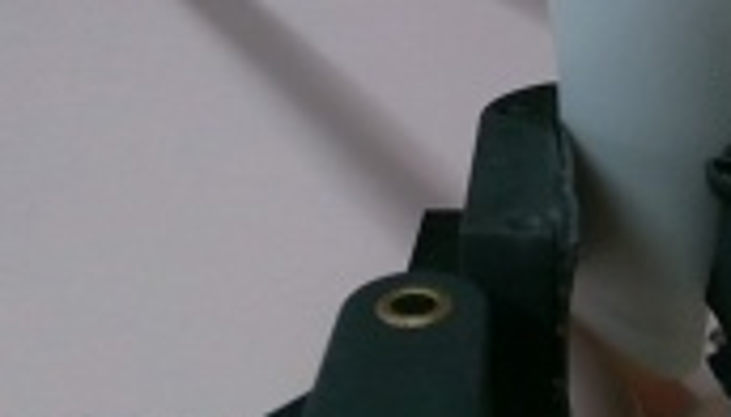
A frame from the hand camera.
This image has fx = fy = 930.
**Checking: how far is pixel (146, 261) from my camera right now? Give it in inches. Round it. Digits only.**
5

**Next: pixel (155, 253) or pixel (23, 36), which is closer to the camera?**
pixel (155, 253)

**Compute the norm of the vector from pixel (146, 261) to pixel (23, 36). Give it in inches. Round it. Digits only.**
3

